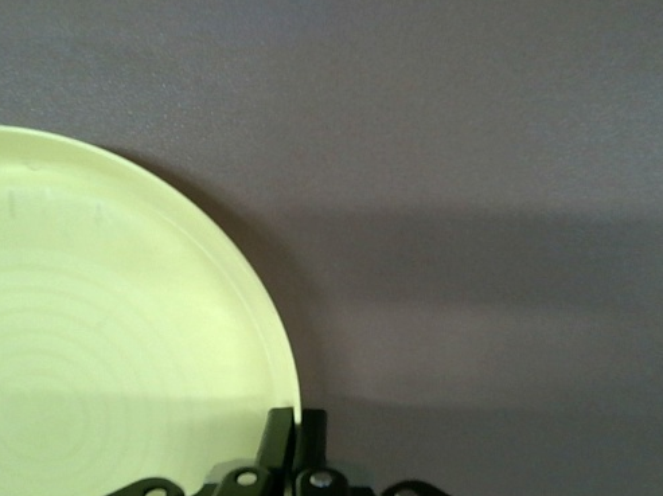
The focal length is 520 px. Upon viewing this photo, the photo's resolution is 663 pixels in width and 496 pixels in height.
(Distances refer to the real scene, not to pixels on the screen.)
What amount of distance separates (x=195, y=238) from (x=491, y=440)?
11.6cm

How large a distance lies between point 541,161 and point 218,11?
0.109m

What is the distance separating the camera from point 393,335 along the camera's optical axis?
0.549 feet

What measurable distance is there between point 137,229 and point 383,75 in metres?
0.087

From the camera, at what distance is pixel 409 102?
0.160 meters

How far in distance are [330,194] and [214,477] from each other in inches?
3.79

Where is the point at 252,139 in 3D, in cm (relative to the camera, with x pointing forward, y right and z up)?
(16.0, -2.4, 3.3)

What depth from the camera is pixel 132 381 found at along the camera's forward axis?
0.529 feet

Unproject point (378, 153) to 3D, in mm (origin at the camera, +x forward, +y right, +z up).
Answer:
(161, 15, 29)

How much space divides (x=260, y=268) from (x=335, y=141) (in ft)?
0.151

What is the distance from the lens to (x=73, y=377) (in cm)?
16.1

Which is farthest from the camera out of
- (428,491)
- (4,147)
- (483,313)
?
(483,313)

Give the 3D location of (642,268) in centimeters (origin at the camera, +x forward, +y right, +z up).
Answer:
(16.6, 10.0, -0.7)

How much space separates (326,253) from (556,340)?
0.263 feet

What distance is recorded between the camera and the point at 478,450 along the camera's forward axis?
0.172 metres

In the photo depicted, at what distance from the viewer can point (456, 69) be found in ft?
0.521

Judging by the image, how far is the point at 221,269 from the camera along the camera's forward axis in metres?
0.156

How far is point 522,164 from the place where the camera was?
0.162 m

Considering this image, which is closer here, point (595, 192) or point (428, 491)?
point (428, 491)

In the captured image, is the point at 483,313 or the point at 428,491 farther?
the point at 483,313

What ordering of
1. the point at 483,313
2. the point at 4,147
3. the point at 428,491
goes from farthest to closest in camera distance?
the point at 483,313 → the point at 4,147 → the point at 428,491

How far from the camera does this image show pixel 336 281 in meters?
0.165
